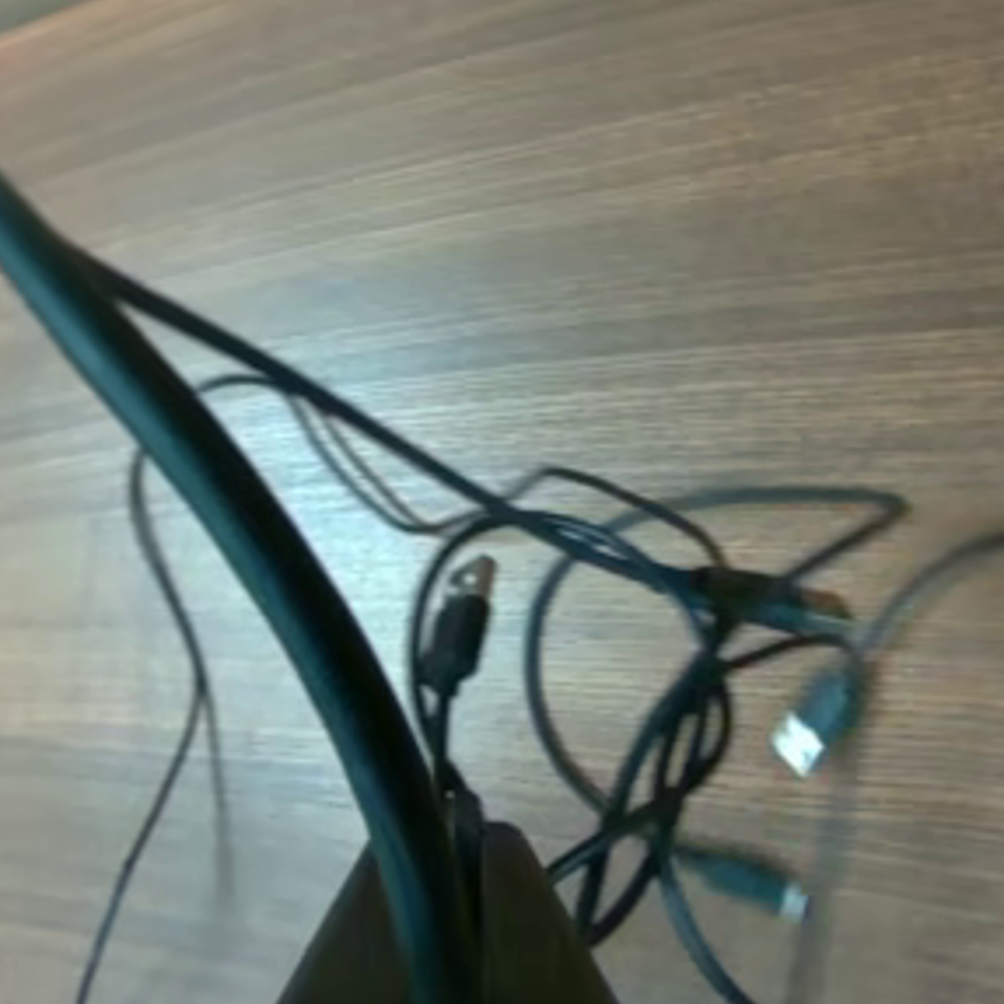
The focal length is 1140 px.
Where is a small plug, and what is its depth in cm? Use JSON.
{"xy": [827, 708], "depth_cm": 35.0}
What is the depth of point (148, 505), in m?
0.51
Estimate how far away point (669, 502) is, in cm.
38.8
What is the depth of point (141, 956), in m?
0.47
